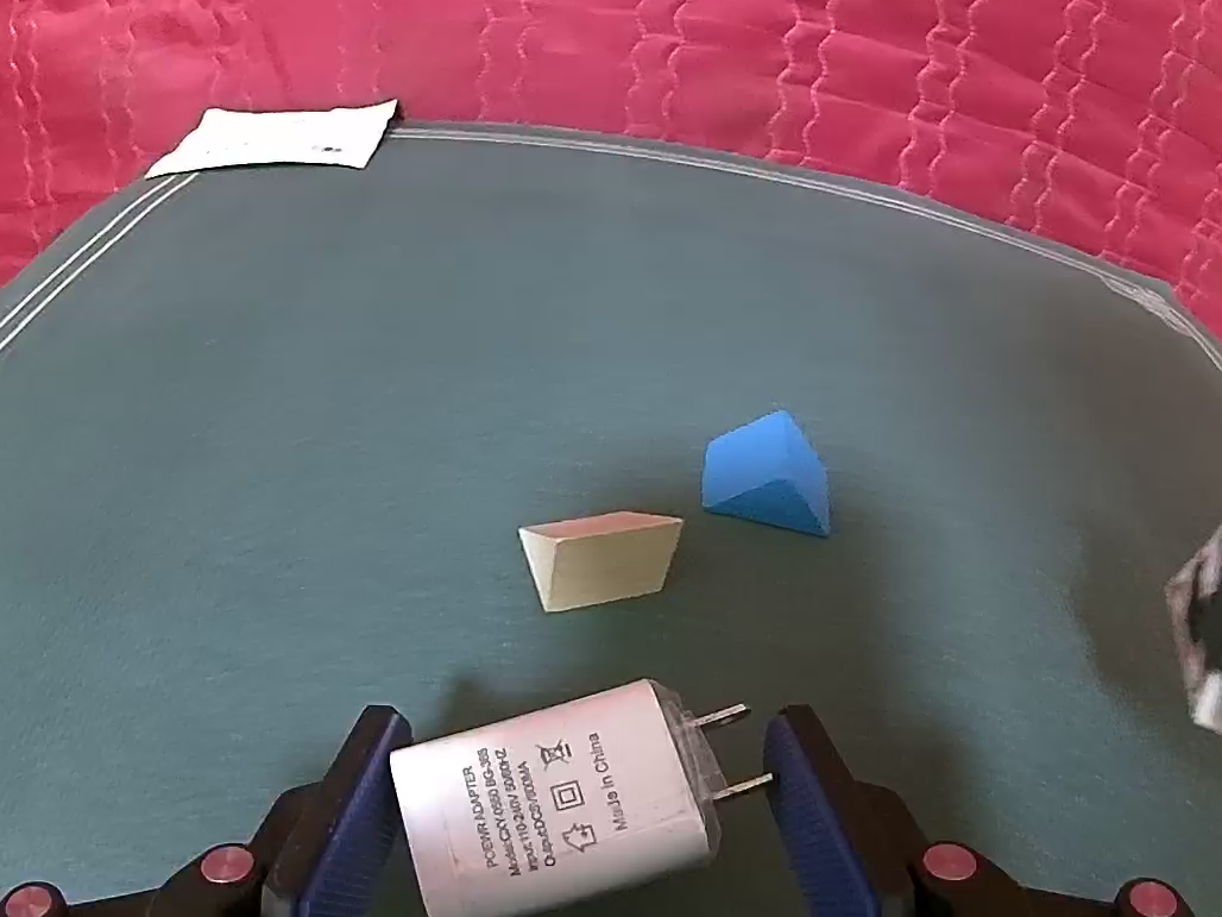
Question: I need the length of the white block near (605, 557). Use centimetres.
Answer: 3.5

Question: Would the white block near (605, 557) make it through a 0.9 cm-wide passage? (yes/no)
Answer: no

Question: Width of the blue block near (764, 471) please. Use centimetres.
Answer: 3.6

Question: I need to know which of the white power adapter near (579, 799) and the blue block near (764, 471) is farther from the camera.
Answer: blue block

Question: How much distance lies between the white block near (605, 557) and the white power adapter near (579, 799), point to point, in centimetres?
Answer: 7.6

